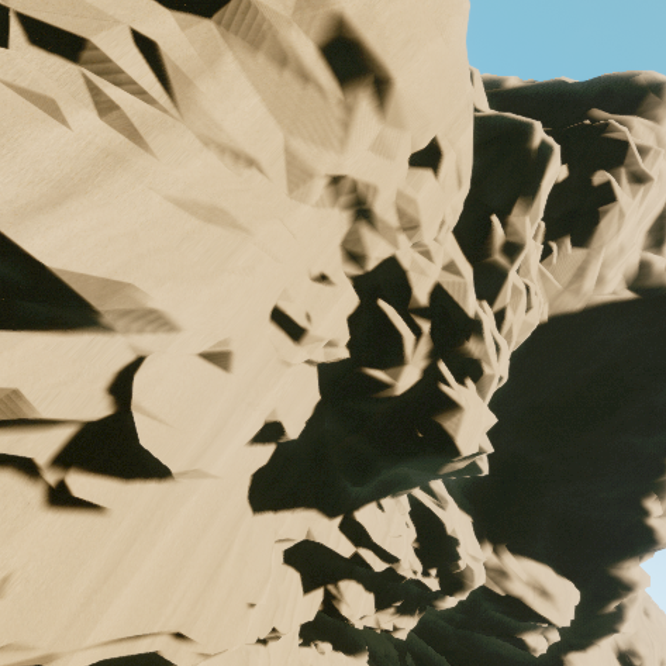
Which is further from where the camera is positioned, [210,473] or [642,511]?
[642,511]

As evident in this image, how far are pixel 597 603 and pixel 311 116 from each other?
3341 cm

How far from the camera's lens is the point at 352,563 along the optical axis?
16862 millimetres

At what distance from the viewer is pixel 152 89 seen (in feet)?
17.5

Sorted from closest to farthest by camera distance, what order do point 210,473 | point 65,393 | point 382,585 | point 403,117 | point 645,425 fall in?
point 65,393 → point 403,117 → point 210,473 → point 382,585 → point 645,425

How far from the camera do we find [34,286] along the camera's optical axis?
5151 millimetres

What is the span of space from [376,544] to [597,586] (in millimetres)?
20037

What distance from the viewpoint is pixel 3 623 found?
6.49m

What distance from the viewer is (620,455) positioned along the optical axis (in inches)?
953

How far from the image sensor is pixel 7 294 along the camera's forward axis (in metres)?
5.21

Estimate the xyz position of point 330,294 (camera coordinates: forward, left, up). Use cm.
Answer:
(1035, 1, 86)

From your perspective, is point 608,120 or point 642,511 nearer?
point 608,120

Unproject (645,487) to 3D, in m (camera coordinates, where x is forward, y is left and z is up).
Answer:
(24.92, -18.65, -9.24)

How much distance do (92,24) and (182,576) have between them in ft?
29.1

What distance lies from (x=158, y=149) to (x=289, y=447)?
27.2ft

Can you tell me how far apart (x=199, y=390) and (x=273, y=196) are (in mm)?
3448

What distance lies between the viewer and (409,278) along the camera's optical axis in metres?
11.6

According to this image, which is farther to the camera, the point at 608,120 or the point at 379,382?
the point at 608,120

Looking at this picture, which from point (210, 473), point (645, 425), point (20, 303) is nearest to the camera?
point (20, 303)

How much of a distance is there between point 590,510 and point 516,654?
1239cm

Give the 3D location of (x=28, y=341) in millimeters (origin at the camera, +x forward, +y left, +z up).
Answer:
(5677, 3522, -107)

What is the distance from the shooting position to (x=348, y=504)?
50.3ft

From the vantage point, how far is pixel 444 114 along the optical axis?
30.5ft
